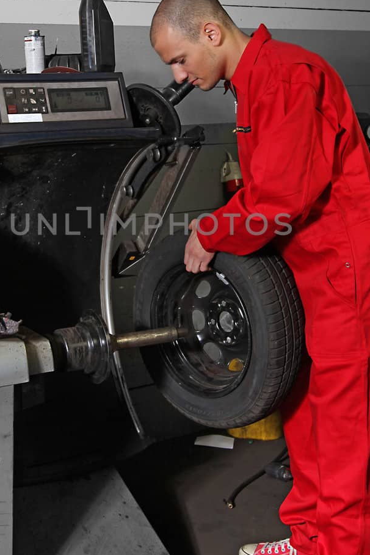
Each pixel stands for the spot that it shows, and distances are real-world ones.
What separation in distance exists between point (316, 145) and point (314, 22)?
61.2 inches

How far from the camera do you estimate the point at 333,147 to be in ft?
5.91

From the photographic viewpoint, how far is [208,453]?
9.65ft

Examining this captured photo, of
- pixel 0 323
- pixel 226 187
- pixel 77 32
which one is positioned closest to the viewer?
pixel 0 323

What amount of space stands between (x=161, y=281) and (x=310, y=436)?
1.93ft

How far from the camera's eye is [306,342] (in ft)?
6.45

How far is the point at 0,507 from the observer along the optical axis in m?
1.78

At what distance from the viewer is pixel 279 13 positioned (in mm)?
3036

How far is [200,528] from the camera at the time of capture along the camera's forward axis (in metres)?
2.47

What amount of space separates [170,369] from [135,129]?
2.18 feet

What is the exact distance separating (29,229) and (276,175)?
75 centimetres

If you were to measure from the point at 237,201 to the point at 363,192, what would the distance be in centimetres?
30

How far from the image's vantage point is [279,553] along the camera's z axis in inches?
90.5

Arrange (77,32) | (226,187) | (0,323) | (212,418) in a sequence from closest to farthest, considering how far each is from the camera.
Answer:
(0,323), (212,418), (77,32), (226,187)

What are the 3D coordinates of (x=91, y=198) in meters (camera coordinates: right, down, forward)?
(-0.26, -0.22, 2.20)

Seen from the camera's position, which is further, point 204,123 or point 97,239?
point 204,123

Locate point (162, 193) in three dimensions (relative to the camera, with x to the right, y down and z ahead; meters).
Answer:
(-0.06, -0.24, 2.25)

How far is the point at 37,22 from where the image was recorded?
2497mm

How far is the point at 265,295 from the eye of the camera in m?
1.91

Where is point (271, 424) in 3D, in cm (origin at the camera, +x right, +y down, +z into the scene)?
(31, 53, 299)

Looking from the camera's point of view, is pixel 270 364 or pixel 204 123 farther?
pixel 204 123

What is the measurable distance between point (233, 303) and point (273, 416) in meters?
1.01

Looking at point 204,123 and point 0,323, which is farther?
point 204,123
